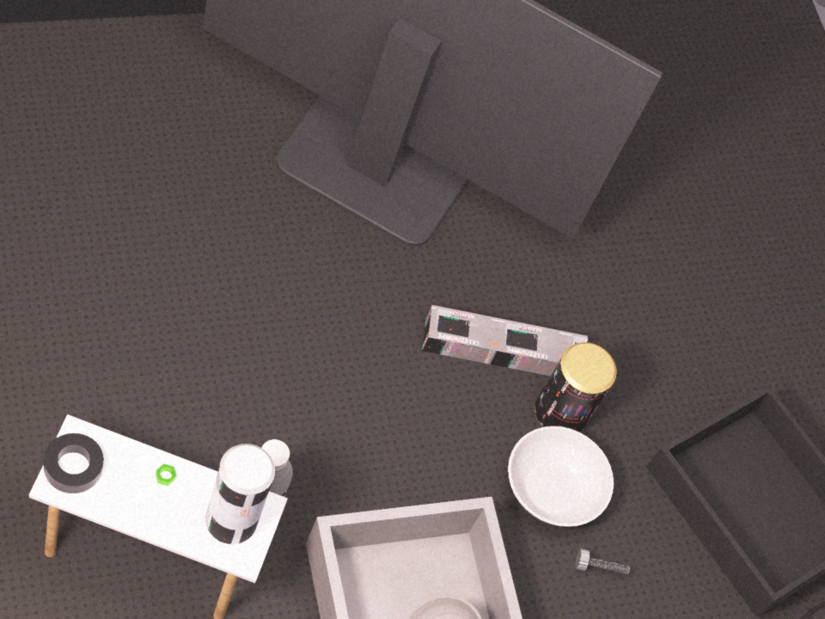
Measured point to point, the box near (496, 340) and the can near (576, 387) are 0.5 ft apart.
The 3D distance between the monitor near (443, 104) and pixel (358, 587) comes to 1.9 ft.
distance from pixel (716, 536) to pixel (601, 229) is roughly 1.5 ft
